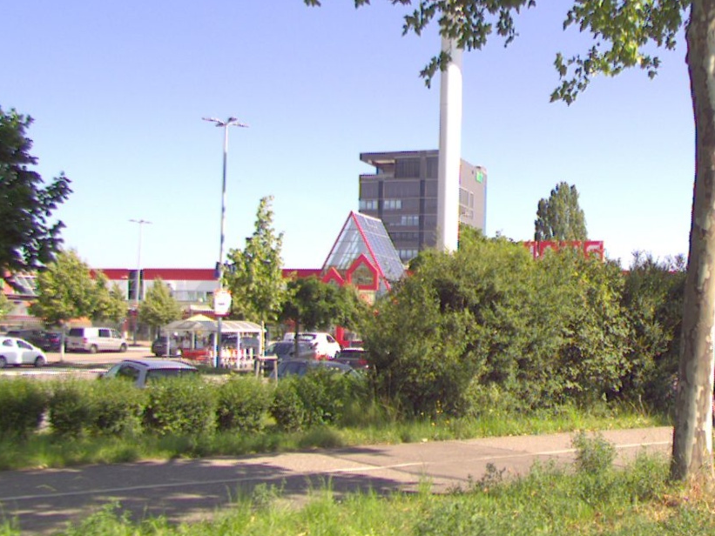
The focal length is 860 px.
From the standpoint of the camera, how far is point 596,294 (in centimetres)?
1597

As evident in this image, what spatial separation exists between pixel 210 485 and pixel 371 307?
21.4 ft

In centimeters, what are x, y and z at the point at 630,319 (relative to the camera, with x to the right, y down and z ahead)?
(534, 95, 1631)

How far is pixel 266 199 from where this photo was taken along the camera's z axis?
21.5 m

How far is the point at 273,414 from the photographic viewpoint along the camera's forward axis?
1820 cm

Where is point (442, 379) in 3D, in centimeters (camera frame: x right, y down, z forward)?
(136, 170, 1355)

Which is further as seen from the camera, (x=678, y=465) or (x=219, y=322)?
(x=219, y=322)

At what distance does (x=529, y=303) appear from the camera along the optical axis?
14627mm

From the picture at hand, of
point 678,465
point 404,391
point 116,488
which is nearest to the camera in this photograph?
point 678,465

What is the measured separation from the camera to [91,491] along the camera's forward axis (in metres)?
8.35

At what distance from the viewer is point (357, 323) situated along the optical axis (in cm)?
1433

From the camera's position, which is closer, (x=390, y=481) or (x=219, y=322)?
(x=390, y=481)

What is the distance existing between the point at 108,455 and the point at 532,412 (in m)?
7.42

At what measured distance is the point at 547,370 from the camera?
1505 cm

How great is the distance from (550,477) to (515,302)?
6.29 m

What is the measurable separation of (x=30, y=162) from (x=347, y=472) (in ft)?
22.7

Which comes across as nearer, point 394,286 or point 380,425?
point 380,425

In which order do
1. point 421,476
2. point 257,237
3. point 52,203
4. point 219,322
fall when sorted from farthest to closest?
point 219,322 > point 257,237 > point 52,203 > point 421,476

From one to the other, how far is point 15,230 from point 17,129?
2.81 meters

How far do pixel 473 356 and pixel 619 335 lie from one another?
4395 mm

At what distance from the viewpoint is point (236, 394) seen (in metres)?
17.3

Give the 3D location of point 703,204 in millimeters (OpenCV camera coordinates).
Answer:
(2863, -524, 6906)

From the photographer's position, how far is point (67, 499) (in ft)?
25.9
